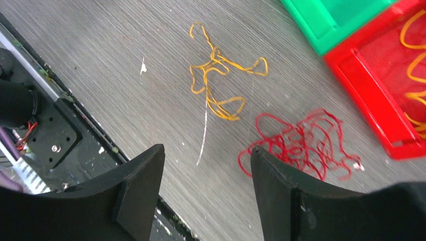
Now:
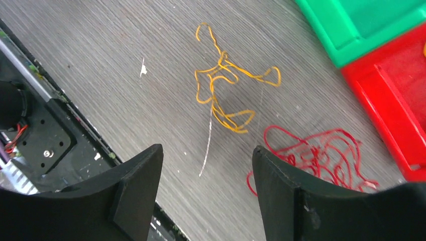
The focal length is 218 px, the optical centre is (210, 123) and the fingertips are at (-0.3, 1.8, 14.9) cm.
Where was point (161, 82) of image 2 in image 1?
[159, 78]
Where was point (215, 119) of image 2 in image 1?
[210, 110]
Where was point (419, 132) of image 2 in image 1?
[399, 114]
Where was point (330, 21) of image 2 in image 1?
[310, 14]
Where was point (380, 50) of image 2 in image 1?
[354, 36]
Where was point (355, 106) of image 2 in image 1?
[340, 92]
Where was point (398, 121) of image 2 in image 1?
[379, 104]
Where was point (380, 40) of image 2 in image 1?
[353, 27]
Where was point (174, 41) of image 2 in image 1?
[171, 40]
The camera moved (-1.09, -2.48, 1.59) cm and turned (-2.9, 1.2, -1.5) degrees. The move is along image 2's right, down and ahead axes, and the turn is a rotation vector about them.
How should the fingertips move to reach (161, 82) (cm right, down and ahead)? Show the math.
Same point in image 1: (159, 78)
Lens distortion: small
With the camera's turn undone = (159, 78) rotated by (2.9, -1.2, 1.5) degrees = (155, 65)
Parallax in y = 65 - 82 = -17 px
Pixels from centre = 65 - 123 = -58 px
Depth = (focal length · move down - pixels from centre · move ahead) / parallax = (218 · (-2.48) - (-58) · 1.59) / (-17) = (-540.64 - (-92.22)) / (-17) = -448.42 / (-17) = 26.4 cm
Right of the camera = (x - centre x) · depth / focal length = (161 - 210) · 26.4 / 218 = -5.9 cm
Down from the camera = (y - centre y) · depth / focal length = (82 - 123) · 26.4 / 218 = -5.0 cm
From the fingertips = (right, down, depth) - fingertips = (-5.9, -5.0, 26.4) - (-0.3, 1.8, 14.9) = (-5.6, -6.8, 11.5) cm
If I closed now, would that point be between the fingertips? no
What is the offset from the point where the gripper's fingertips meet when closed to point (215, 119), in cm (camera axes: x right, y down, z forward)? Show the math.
Same point in image 1: (210, 110)
Lens distortion: small
With the camera's turn undone = (210, 110) rotated by (2.9, -1.2, 1.5) degrees = (206, 99)
Parallax in y = 99 - 119 = -20 px
Pixels from centre = 99 - 123 = -24 px
Depth = (focal length · move down - pixels from centre · move ahead) / parallax = (218 · (-2.48) - (-24) · 1.59) / (-20) = (-540.64 - (-38.16)) / (-20) = -502.48 / (-20) = 25.1 cm
Right of the camera = (x - centre x) · depth / focal length = (215 - 210) · 25.1 / 218 = 0.6 cm
Down from the camera = (y - centre y) · depth / focal length = (119 - 123) · 25.1 / 218 = -0.5 cm
From the fingertips = (right, down, depth) - fingertips = (0.6, -0.5, 25.1) - (-0.3, 1.8, 14.9) = (0.9, -2.3, 10.2) cm
If I closed now, would that point be between the fingertips? no
